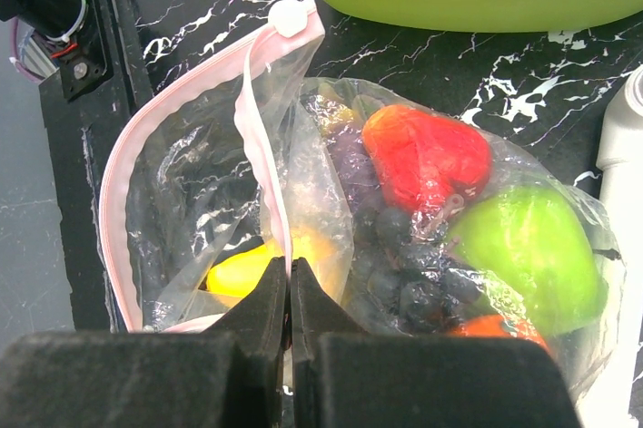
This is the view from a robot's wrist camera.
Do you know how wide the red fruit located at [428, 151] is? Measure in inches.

2.5 inches.

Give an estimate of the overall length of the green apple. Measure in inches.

2.7 inches.

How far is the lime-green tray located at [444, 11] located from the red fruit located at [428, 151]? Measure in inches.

4.0 inches.

